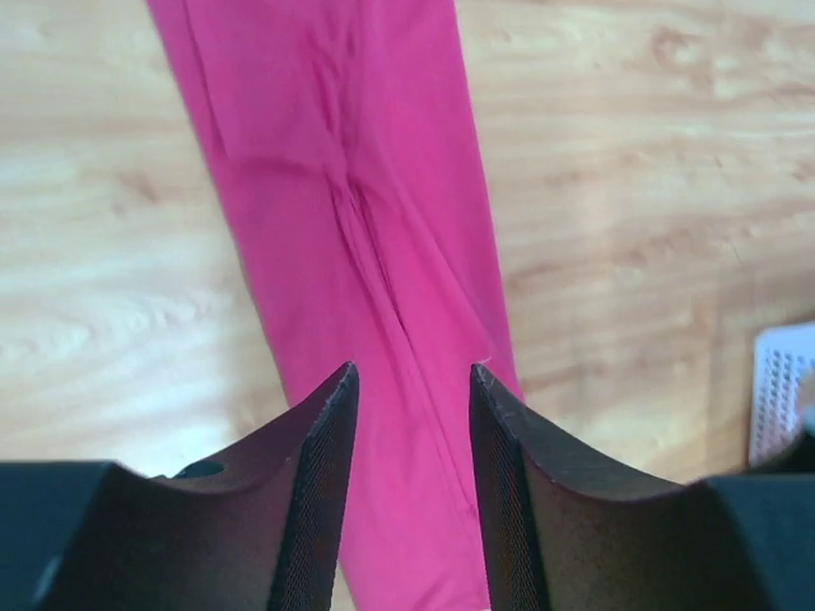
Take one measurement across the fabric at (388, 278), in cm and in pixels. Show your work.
True size: about 18.6 cm
Edges: (262, 322), (492, 243)
Size in pixels = sqrt((492 - 262)^2 + (322 - 243)^2) = 243 px
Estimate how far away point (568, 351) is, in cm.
44.7
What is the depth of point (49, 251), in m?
0.30
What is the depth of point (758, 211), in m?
0.52
